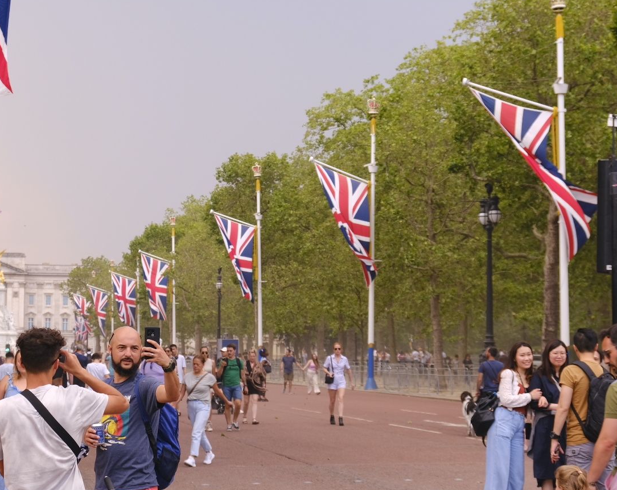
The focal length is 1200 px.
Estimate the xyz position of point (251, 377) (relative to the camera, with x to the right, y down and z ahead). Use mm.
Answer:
(-1263, 2922, 26496)

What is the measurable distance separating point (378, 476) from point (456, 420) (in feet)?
43.8

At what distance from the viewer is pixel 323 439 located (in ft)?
71.1

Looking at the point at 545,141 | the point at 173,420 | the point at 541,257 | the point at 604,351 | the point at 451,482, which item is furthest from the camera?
the point at 541,257

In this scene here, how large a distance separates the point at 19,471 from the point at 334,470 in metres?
11.0

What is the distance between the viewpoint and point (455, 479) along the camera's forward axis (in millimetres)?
15007

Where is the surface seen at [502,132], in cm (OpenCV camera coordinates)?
(626, -362, 3880)

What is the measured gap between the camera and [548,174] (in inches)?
885

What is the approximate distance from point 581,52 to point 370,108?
12.1 meters

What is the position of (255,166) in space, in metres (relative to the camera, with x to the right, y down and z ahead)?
(-2.76, -4.13, 62.80)

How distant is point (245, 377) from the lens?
26430 mm

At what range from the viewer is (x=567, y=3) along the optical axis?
128ft

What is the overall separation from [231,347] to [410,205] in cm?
2817

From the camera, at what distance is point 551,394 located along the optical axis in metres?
10.7

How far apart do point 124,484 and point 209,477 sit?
888 cm

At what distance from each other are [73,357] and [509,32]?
113 feet

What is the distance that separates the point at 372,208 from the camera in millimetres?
46506

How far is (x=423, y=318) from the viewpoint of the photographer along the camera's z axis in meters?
62.1

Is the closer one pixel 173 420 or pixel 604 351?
pixel 173 420

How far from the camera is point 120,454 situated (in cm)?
695

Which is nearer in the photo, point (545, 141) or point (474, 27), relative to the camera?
point (545, 141)

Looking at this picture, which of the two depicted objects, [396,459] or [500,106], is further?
[500,106]

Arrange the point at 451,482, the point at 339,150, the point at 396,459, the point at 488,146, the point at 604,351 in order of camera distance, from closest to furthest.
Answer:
the point at 604,351
the point at 451,482
the point at 396,459
the point at 488,146
the point at 339,150
